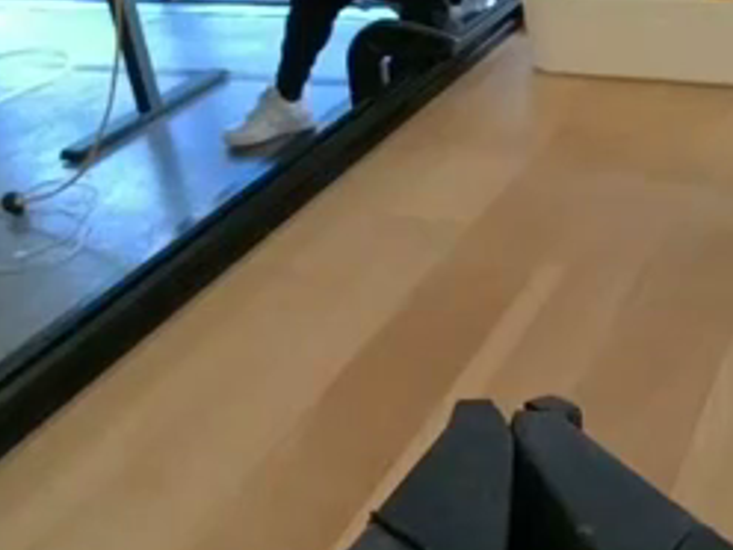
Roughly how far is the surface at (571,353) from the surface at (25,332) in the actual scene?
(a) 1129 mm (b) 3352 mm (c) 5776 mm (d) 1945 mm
(d) 1945 mm

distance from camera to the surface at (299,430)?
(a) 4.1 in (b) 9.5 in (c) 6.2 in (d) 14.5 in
(d) 14.5 in

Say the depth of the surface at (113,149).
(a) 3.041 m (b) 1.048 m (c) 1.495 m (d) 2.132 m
(a) 3.041 m

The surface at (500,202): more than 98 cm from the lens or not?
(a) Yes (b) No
(b) No

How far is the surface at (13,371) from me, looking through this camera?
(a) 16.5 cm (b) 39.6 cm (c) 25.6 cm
(b) 39.6 cm

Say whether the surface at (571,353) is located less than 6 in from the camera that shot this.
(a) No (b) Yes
(a) No

